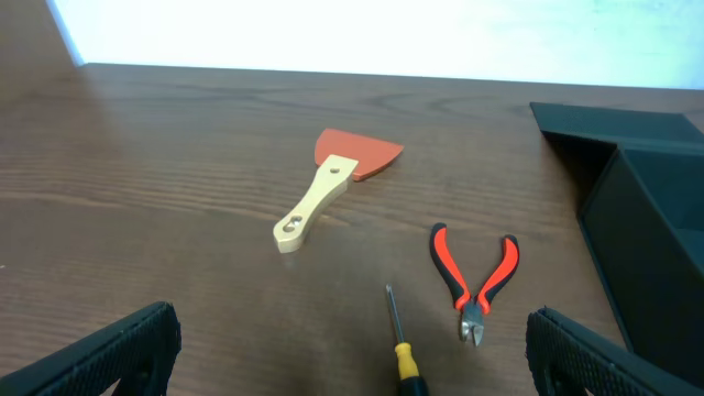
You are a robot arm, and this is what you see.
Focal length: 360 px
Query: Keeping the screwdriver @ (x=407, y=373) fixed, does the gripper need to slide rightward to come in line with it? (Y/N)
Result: Y
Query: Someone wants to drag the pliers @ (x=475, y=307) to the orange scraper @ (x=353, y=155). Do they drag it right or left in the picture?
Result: left
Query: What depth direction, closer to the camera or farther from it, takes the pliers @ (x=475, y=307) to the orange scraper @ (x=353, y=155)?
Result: farther
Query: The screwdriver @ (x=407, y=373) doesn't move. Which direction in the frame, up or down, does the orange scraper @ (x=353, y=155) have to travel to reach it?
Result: down
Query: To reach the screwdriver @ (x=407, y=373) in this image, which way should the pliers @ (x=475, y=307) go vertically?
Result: down
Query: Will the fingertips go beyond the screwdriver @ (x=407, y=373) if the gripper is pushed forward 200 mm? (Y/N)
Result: Y
